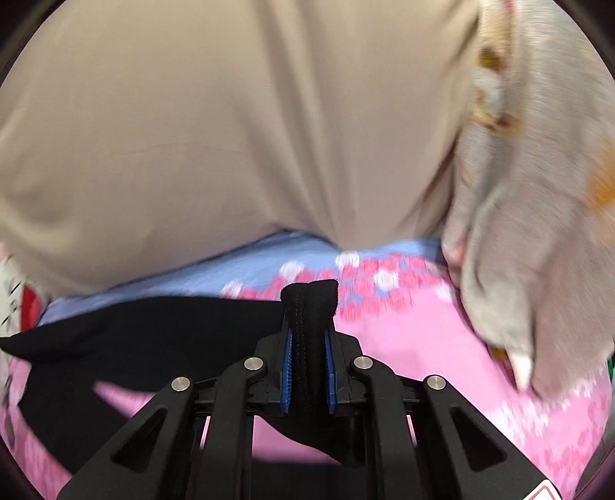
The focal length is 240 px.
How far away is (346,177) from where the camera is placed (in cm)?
26.7

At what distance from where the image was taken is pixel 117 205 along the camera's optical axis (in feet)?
0.726

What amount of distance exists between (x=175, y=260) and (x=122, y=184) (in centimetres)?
16.2

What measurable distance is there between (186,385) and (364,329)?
0.242 metres

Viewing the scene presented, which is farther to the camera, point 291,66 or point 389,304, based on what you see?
point 389,304

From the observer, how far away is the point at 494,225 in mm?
207

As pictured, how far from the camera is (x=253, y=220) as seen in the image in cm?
32.2

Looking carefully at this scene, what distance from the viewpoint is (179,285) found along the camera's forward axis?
1.272 ft

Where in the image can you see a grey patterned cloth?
(538, 231)

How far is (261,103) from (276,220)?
16.7cm

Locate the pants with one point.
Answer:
[153,330]

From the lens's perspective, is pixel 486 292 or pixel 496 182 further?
pixel 486 292

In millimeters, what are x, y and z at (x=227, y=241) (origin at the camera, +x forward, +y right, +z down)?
(344, -123, -26)

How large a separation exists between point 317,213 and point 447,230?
17.7cm

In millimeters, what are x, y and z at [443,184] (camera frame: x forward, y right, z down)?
(280, 186, -103)

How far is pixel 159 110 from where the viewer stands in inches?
6.76

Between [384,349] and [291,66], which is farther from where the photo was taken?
[384,349]

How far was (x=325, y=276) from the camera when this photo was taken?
1.147 ft

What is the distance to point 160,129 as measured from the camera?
0.186 meters
